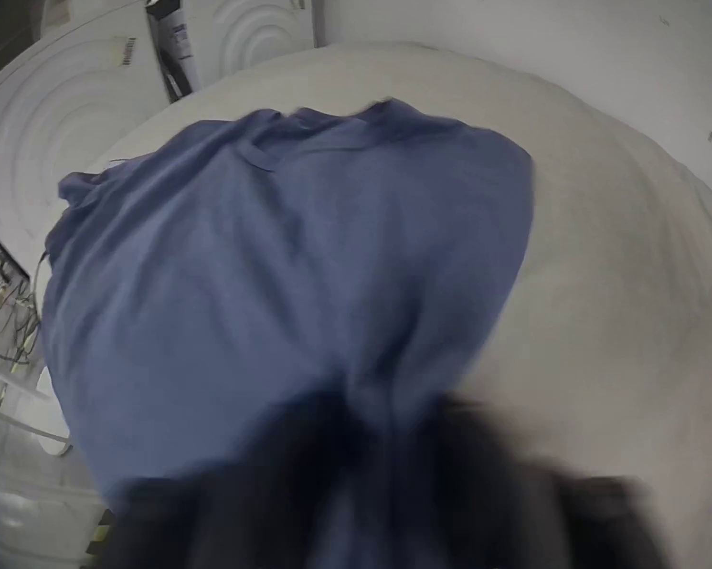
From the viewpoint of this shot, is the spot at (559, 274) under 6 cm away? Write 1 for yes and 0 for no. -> 0
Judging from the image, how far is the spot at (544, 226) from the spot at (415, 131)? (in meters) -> approx. 0.123 m
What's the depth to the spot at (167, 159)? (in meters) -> approx. 0.222 m
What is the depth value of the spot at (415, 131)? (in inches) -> approx. 7.5 in
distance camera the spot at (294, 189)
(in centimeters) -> approx. 17.0 cm
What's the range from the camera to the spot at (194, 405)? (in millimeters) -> approx. 108 mm
